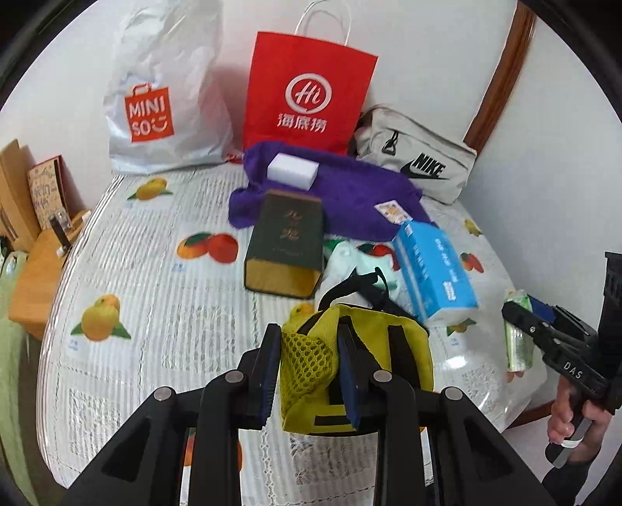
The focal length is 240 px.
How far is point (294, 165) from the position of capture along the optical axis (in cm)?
39.1

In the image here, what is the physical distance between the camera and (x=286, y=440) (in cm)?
18.2

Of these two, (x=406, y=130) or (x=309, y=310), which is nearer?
(x=309, y=310)

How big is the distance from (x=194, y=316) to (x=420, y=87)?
0.74 metres

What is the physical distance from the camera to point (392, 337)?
0.450 ft

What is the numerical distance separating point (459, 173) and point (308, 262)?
0.54 meters

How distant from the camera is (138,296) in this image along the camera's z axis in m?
0.23

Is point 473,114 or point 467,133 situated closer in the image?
point 473,114

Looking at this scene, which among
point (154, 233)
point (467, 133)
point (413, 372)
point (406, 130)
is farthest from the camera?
point (467, 133)

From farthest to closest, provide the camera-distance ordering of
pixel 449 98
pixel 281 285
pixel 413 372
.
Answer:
pixel 449 98, pixel 281 285, pixel 413 372

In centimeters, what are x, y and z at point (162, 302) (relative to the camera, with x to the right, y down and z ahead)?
(-16.4, 3.7, 23.4)

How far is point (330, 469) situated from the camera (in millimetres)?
169

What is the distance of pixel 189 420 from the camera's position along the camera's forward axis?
6.2cm

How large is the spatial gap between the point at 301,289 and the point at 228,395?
0.655ft

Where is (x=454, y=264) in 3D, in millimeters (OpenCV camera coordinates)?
(215, -8, 302)

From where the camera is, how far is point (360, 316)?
5.46 inches

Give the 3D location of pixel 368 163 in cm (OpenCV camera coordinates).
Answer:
(13.6, -23.7, 48.0)

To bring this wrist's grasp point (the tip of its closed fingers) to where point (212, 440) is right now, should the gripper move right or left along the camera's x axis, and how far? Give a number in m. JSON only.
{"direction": "left", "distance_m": 0.025}

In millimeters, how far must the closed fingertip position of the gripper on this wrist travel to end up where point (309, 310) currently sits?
147

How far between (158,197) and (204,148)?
12.0cm

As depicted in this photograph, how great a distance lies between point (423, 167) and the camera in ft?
1.58

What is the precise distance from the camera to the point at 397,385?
0.07 metres

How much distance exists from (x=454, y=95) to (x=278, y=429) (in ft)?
2.90

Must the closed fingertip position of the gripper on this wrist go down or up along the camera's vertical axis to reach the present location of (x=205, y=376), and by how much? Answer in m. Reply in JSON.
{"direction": "down", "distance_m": 0.068}

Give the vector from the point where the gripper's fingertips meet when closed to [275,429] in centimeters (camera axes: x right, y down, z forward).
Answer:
(-2.9, 11.4, 5.6)

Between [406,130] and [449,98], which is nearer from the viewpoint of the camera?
[406,130]

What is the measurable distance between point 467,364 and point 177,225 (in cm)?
46.9
